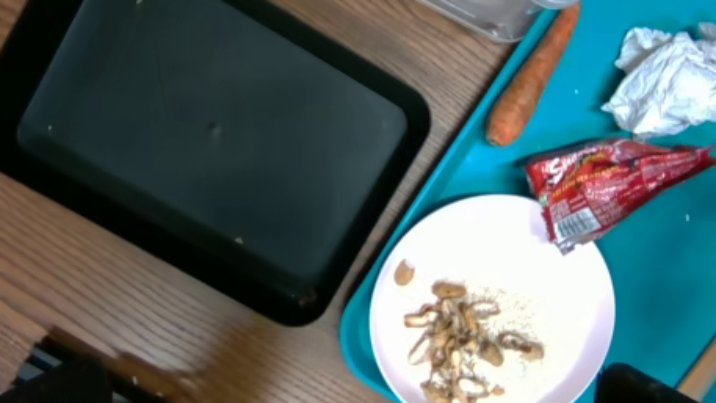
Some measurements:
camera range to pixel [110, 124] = 37 cm
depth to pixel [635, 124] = 36 cm
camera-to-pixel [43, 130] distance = 36 cm
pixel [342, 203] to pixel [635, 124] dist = 22 cm
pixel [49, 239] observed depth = 37 cm
